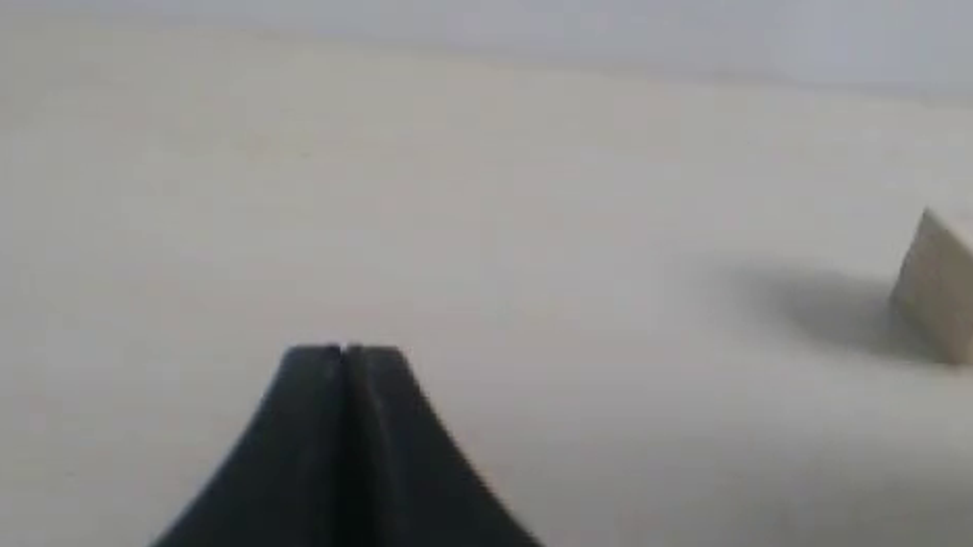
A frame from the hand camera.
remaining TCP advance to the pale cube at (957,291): 0.306 meters
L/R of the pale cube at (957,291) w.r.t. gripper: Right
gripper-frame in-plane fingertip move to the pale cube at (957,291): 0.269 meters to the right, 0.147 meters down
